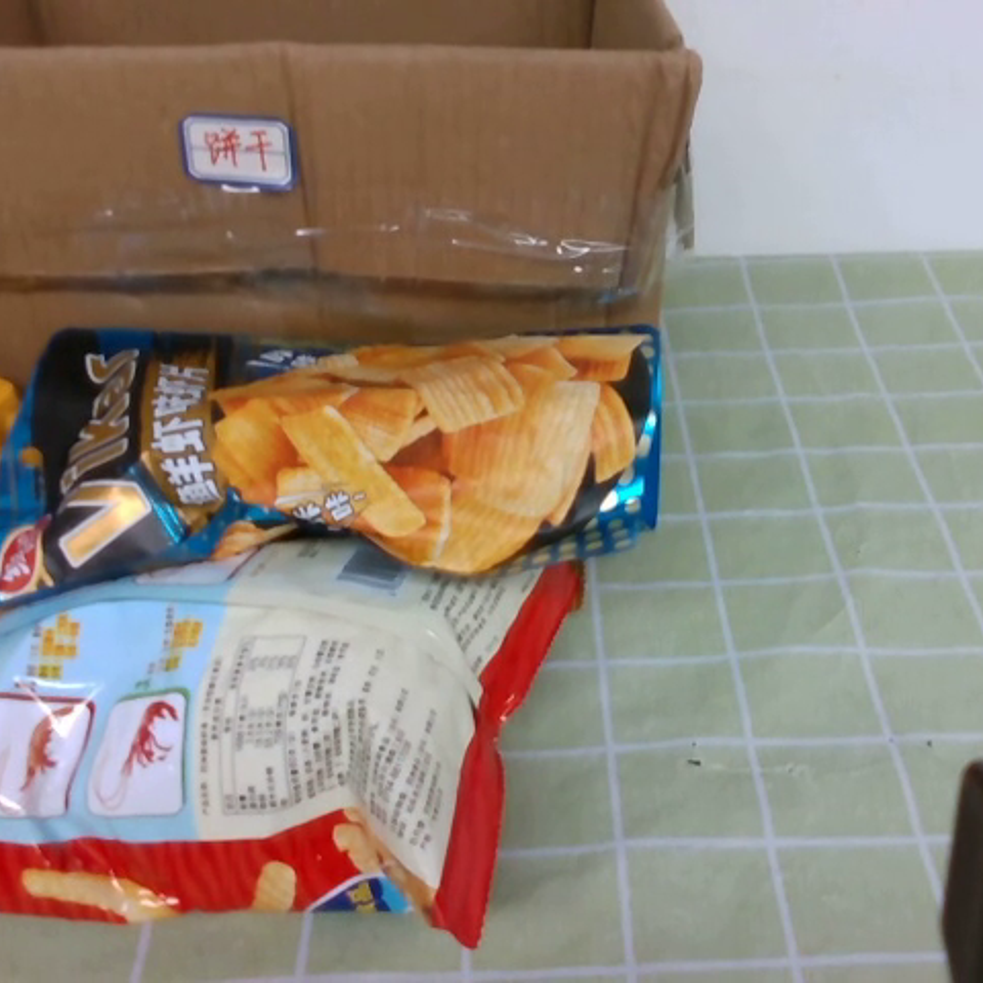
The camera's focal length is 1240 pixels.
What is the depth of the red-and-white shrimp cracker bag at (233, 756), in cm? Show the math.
True size ≈ 11.1 cm
Edges: (223, 909), (247, 556)
Size in the image = √((247 − 223)² + (909 − 556)²) = 354 px
Depth = focal length × true size / size in the image = 1240 × 11.1 / 354 = 38.9 cm
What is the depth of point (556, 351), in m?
0.44
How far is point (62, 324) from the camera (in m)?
0.50
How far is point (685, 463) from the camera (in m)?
0.56
